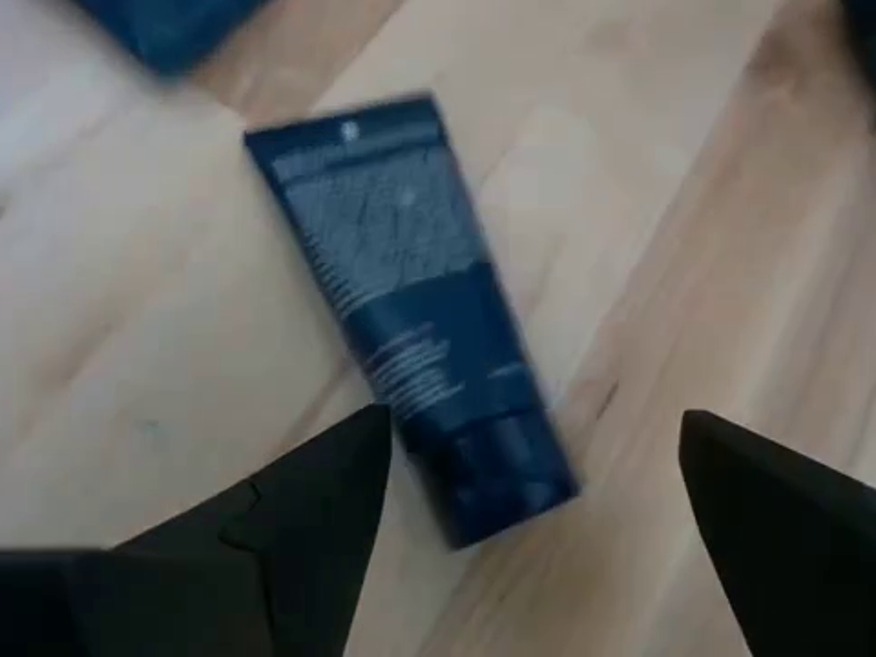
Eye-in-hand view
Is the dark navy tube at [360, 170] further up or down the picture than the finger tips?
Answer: Up.
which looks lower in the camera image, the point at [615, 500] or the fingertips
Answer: The point at [615, 500].
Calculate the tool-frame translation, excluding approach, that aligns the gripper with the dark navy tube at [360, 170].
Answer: Left 3.7 cm, up 4.3 cm.
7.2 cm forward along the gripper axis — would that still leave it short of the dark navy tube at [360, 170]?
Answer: No.
